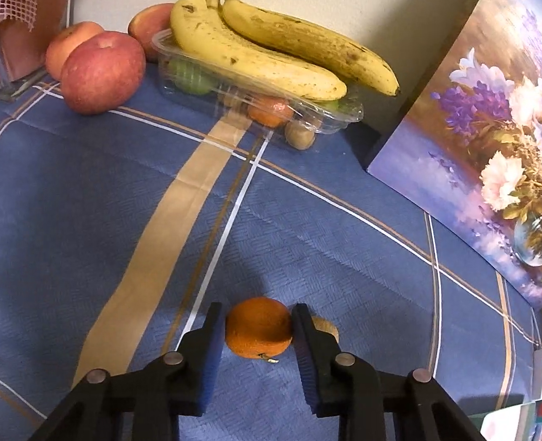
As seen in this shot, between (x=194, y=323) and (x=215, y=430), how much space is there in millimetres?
61

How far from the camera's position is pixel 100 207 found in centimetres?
13.6

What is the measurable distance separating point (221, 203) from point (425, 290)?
189mm

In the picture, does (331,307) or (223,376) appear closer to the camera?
(223,376)

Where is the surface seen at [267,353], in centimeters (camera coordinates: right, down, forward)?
(-0.1, 6.2, 11.1)

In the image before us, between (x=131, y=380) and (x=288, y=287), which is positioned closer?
(x=131, y=380)

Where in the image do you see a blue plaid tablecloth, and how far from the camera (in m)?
(41, 206), 0.120 m

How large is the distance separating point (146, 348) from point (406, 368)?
18.0cm

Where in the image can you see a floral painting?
[513,147]

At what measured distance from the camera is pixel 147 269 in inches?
5.11

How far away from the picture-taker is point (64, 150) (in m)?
0.145

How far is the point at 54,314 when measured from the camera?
96 millimetres

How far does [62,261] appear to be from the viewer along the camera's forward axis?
11.1 centimetres

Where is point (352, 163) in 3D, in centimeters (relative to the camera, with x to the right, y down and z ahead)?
(8.1, -5.7, 24.6)

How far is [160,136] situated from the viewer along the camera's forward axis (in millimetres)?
180

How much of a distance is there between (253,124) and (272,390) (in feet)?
0.680

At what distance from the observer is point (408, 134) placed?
21.1cm

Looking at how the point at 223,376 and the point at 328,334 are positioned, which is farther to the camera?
the point at 223,376

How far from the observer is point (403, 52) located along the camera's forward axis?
223mm
